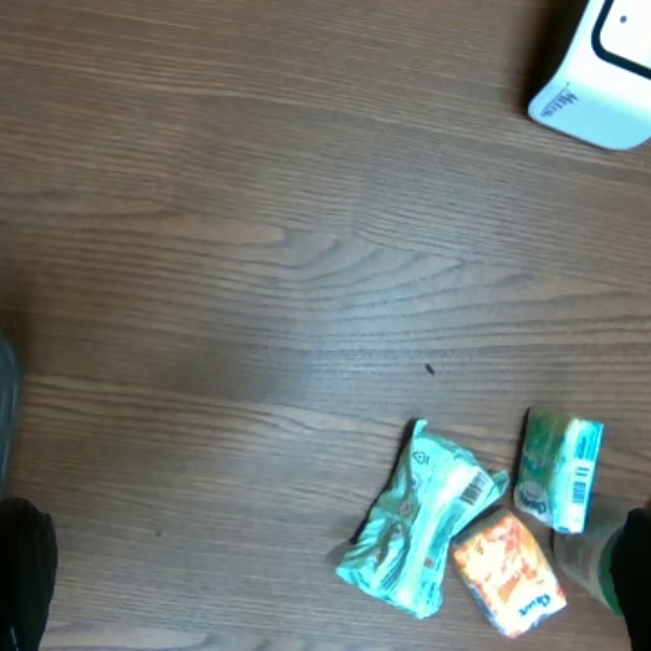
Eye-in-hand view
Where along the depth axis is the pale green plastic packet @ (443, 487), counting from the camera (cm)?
About 39.7 cm from the camera.
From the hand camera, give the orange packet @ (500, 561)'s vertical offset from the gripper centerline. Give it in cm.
Shift 25.1 cm down to line up.
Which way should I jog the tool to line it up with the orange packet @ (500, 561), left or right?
Right, as far as I can tell.
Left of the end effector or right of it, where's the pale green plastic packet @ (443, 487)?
Looks like right.
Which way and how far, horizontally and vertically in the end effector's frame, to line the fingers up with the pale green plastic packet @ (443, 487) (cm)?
Shift 7.8 cm right and 19.9 cm down.
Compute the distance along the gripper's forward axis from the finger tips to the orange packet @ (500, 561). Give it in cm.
22.2 cm in the pointing direction.
